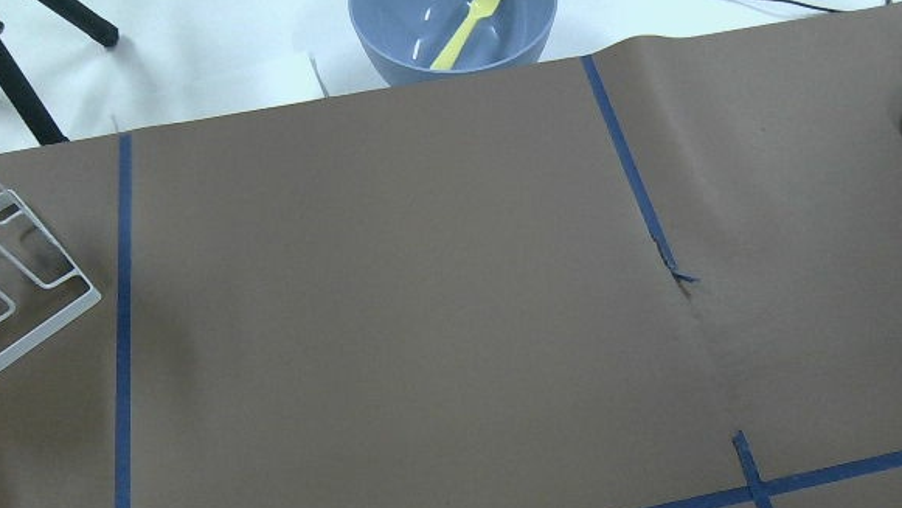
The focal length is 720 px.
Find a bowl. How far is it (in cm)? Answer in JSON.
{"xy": [405, 13], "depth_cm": 73.2}
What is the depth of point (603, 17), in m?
0.804
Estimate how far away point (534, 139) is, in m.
0.595
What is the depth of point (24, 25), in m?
0.808
